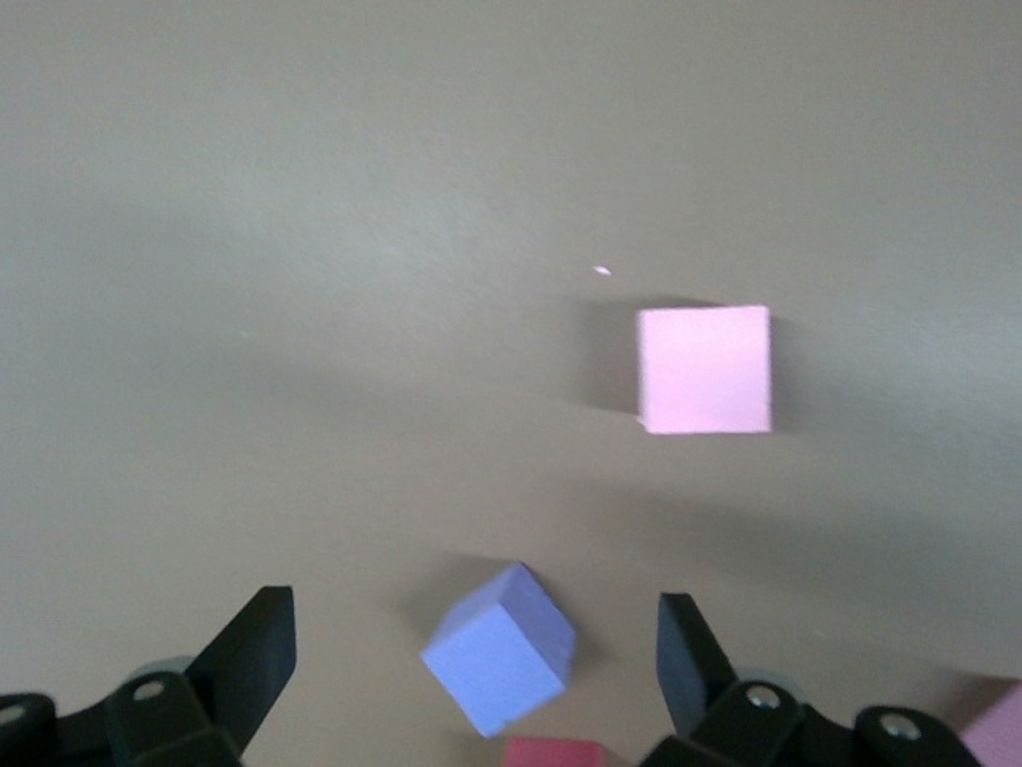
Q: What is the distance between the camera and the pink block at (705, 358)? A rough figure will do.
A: Estimated at 30 cm.
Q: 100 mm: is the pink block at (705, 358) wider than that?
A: no
